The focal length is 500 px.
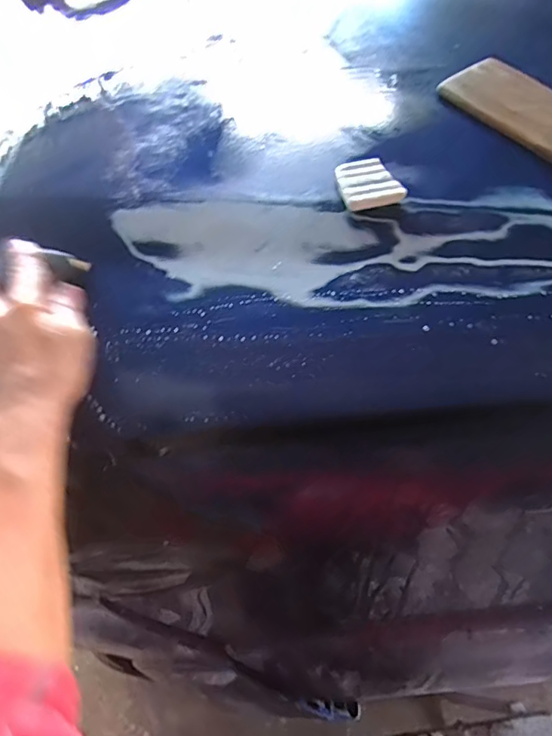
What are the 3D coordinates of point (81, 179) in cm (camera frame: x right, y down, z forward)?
(-19.9, -19.4, 50.9)

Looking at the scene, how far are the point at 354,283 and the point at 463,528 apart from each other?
22.4cm

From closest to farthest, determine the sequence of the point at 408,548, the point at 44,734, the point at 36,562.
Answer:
the point at 44,734
the point at 36,562
the point at 408,548

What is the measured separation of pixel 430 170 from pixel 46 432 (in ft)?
1.36

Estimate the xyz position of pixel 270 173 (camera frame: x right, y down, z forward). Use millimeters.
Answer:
(-6, -191, 488)

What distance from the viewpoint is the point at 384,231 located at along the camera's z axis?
448 millimetres

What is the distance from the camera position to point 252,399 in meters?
0.39

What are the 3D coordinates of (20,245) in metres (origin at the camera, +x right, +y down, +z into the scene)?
(-0.232, -0.111, 0.451)

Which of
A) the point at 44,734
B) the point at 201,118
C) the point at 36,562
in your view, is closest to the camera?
the point at 44,734

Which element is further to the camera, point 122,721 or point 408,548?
point 122,721

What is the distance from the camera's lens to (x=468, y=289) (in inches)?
16.51

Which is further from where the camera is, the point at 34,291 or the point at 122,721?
the point at 122,721

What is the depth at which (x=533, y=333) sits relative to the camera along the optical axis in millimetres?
399

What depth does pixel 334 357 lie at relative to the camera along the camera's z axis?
398 mm

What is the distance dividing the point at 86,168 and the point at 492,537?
0.53 m

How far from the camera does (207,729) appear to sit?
119.5cm

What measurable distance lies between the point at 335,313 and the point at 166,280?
0.514 feet

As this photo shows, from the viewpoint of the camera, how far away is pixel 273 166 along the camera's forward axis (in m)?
0.49

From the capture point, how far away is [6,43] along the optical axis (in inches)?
56.31

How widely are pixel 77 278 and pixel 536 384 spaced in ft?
1.31

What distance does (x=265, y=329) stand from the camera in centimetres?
41.5

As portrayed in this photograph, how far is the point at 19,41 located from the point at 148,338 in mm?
1499
